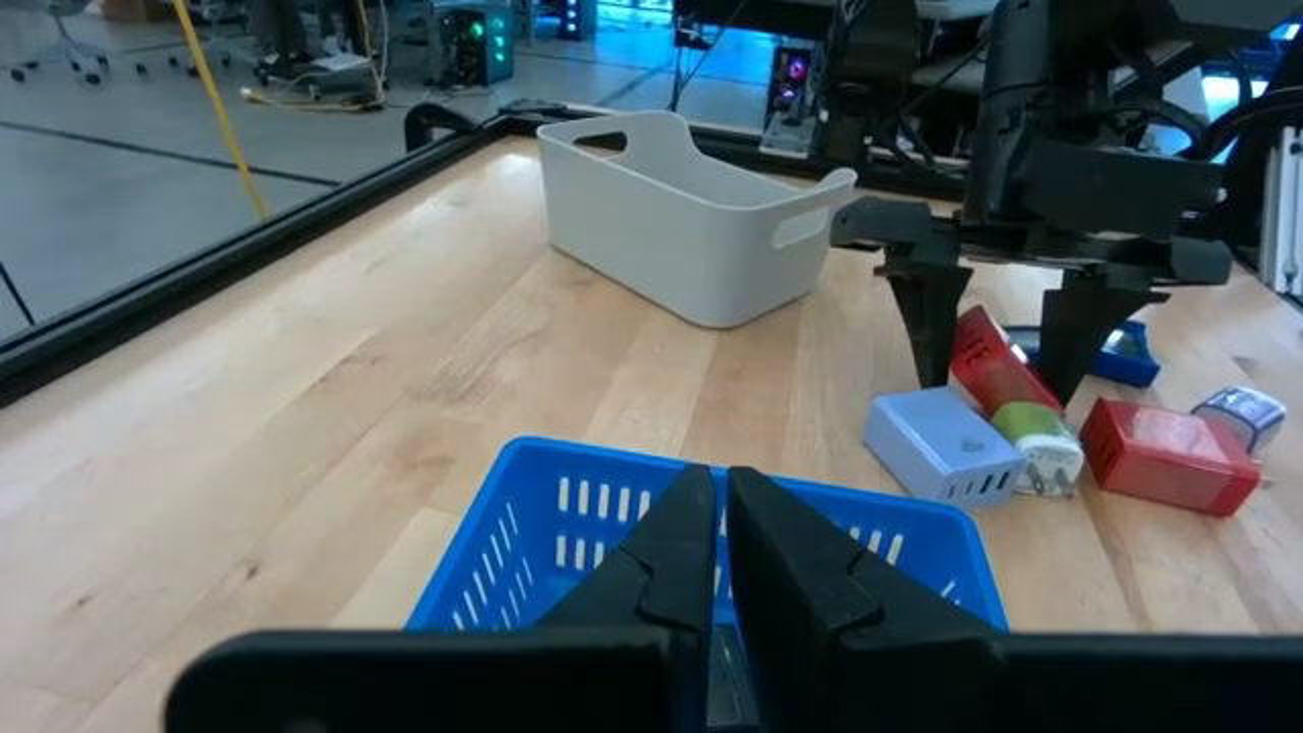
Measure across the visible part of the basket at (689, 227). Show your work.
Physical span ≈ 20.1 cm
Opposite edges: (545, 174), (820, 262)
Apparent span = √((820 - 545)² + (262 - 174)²) = 289 px
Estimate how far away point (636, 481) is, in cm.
23.2
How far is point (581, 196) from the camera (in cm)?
44.7
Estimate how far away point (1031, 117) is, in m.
0.293
